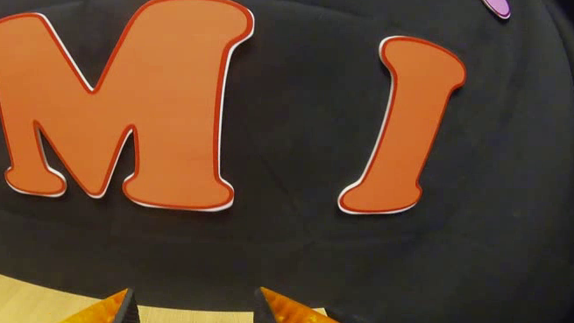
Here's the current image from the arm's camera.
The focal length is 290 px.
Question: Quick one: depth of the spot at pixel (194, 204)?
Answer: 36.0 centimetres

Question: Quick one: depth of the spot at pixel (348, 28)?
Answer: 28.7 centimetres

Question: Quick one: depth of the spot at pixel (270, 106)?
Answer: 31.3 centimetres

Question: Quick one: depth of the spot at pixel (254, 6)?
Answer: 25.4 centimetres

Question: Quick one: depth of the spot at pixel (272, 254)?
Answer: 44.1 centimetres

